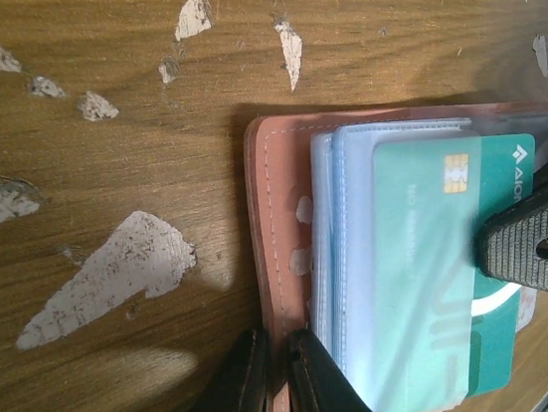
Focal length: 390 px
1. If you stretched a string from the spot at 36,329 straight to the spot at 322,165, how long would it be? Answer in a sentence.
The Euclidean distance from the spot at 36,329 to the spot at 322,165 measures 6.5 cm.
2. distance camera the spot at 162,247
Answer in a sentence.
Relative to the camera, the spot at 162,247 sits at a depth of 7.9 cm.
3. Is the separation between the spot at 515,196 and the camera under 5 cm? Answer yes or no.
No
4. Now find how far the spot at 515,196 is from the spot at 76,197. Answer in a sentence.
The segment joining the spot at 76,197 and the spot at 515,196 has a length of 12.3 cm.
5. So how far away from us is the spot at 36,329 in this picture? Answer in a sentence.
Seen from the camera, the spot at 36,329 lies at a depth of 6.7 cm.
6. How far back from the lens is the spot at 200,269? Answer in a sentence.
In camera coordinates, the spot at 200,269 has a depth of 8.4 cm.
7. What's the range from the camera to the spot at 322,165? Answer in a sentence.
The distance from the camera to the spot at 322,165 is 8.9 cm.
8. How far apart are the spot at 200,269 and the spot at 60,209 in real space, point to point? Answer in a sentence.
The actual distance between the spot at 200,269 and the spot at 60,209 is close to 3.0 cm.
